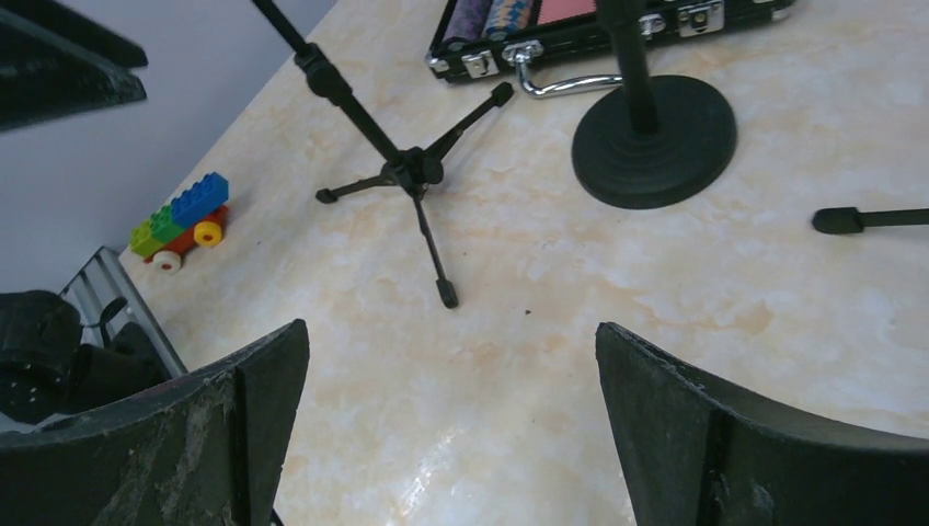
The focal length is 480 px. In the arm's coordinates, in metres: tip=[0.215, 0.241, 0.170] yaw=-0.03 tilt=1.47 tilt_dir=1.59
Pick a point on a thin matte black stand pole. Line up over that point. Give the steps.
Thin matte black stand pole: pixel (653, 148)
Going straight down, the gripper lands at: (577, 444)
Error right in the picture ≈ 0.082 m
Error up in the picture ≈ 0.175 m
Picture right, in the arm's axes = (cos(yaw), sin(yaw)) = (cos(-0.03), sin(-0.03)) = (1.000, -0.030)
Picture up, in the arm's axes = (-sin(yaw), cos(yaw)) = (0.030, 1.000)
Move = error right × picture right + error up × picture up = 0.082 × (1.000, -0.030) + 0.175 × (0.030, 1.000) = (0.087, 0.173) m
Goal = tip + move = (0.215, 0.241) + (0.087, 0.173) = (0.302, 0.414) m
Length of the move = √(0.087² + 0.173²) = 0.194 m
Already lined up (within 0.02 m)? 0.194 ≥ 0.02, so no
